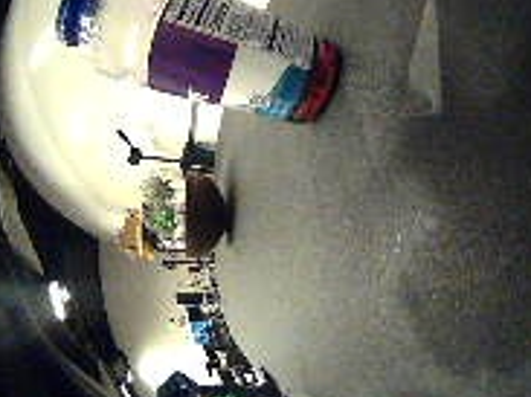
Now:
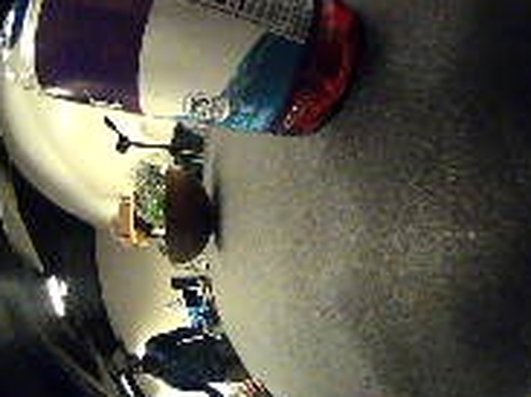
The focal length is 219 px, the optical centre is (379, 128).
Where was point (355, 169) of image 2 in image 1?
[337, 136]
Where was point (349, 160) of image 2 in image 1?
[334, 132]
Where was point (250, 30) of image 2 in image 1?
[284, 62]
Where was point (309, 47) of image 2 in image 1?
[312, 70]
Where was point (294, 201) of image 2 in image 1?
[301, 169]
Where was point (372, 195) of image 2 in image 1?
[345, 147]
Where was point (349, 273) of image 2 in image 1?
[332, 199]
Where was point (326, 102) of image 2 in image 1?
[322, 100]
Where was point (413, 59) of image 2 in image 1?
[365, 74]
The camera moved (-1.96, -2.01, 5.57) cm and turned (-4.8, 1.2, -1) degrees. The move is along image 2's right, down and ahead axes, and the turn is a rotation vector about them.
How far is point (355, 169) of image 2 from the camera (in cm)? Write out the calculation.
Match in image 1: (337, 136)
Lens distortion: small
Without the rotation = (337, 136) rotated by (4.8, -1.2, 1) degrees = (332, 117)
Parallax in y = 117 - 169 = -52 px
Pixels from centre = 117 - 128 = -11 px
Depth = (focal length × move down - pixels from centre × move ahead) / parallax = (219 × (-2.01) - (-11) × 5.57) / (-52) = (-440.19 - (-61.27)) / (-52) = -378.92 / (-52) = 7.3 cm
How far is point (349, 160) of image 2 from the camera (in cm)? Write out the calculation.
Match in image 1: (334, 132)
Lens distortion: small
Without the rotation = (334, 132) rotated by (4.8, -1.2, 1) degrees = (329, 113)
Parallax in y = 113 - 160 = -47 px
Pixels from centre = 113 - 128 = -15 px
Depth = (focal length × move down - pixels from centre × move ahead) / parallax = (219 × (-2.01) - (-15) × 5.57) / (-47) = (-440.19 - (-83.55)) / (-47) = -356.64 / (-47) = 7.6 cm
